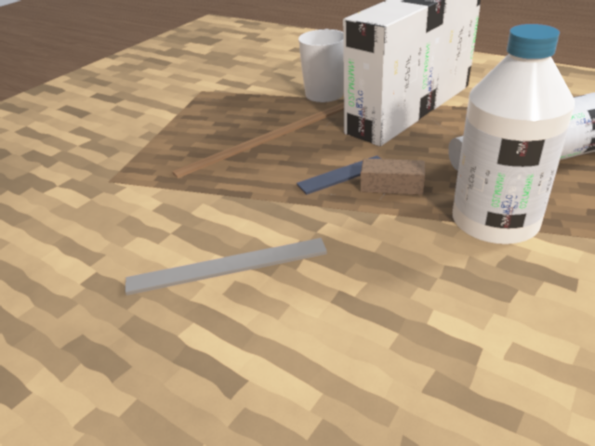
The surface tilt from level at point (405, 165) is 0°.
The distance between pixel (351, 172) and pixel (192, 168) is 15.9 cm.
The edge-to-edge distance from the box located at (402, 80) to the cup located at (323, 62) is 5.9 cm.
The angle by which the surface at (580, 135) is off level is 74°.
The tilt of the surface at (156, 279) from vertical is 90°.
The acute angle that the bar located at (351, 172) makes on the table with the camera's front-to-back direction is 66°.
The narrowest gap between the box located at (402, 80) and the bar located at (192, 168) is 2.3 cm.
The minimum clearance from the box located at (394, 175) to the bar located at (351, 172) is 0.5 cm.
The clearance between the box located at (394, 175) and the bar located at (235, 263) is 7.6 cm.
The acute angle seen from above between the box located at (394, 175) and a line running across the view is 10°.
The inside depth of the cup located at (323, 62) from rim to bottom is 6.6 cm.
